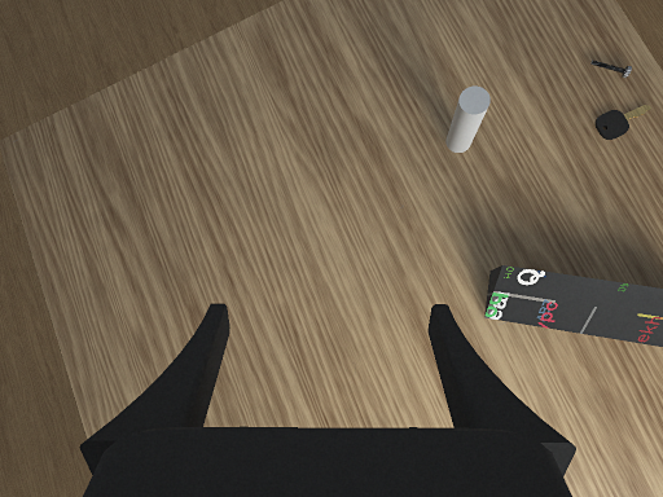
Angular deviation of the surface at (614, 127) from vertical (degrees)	90 degrees
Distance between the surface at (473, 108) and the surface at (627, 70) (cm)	16.5 centimetres
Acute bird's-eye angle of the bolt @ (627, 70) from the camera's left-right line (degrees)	22 degrees
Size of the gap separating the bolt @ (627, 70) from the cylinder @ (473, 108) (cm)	11.8 centimetres
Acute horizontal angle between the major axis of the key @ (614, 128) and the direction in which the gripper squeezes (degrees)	24 degrees
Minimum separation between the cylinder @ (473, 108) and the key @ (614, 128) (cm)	10.3 centimetres
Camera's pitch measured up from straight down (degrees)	11 degrees
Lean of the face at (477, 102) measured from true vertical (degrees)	90 degrees
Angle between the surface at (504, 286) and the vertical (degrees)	43 degrees
